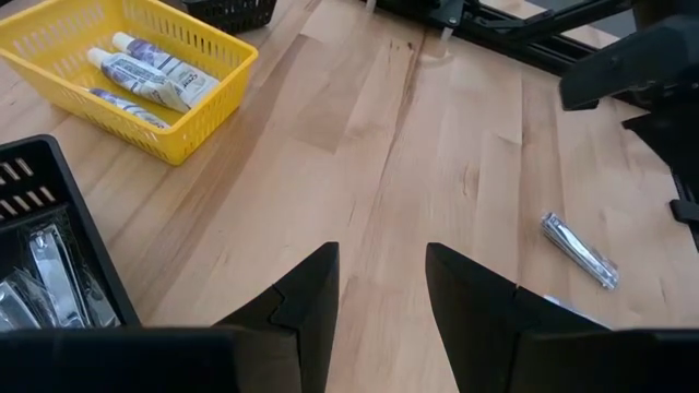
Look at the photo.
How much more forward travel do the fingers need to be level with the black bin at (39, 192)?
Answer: 4.6 inches
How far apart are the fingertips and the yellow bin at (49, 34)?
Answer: 12.8 inches
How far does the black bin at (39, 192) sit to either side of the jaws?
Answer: Left by 8.4 inches
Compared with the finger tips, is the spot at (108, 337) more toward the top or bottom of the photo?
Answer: Bottom
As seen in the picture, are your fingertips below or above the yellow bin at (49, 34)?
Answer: Below
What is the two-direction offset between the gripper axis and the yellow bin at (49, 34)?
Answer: Left by 9.6 inches, then up by 3.3 inches
